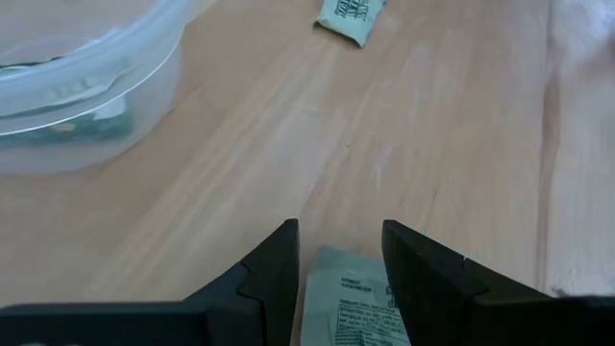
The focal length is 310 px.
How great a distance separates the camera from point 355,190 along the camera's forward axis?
0.14 metres

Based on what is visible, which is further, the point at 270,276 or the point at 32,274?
the point at 32,274

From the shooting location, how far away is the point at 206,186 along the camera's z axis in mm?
125

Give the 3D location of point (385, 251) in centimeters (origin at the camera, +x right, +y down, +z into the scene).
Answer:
(2.5, 2.5, 10.3)

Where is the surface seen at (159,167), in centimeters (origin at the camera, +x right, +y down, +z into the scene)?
(-6.1, -0.4, 12.4)

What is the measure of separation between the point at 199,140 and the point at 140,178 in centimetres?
2.7

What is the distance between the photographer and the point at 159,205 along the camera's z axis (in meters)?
0.12

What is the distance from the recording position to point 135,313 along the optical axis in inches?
1.37

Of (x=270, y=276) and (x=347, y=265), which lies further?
(x=347, y=265)

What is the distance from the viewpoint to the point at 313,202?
0.13 meters

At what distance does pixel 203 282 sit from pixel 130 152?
60 mm

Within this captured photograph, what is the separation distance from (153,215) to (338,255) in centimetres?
7.2

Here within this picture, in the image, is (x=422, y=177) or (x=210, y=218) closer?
(x=210, y=218)

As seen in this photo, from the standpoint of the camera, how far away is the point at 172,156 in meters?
0.13

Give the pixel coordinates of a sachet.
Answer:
(357,307)

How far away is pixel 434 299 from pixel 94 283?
111mm

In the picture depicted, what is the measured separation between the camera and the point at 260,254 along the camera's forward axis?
0.260 ft

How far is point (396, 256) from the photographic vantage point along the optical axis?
0.09 meters
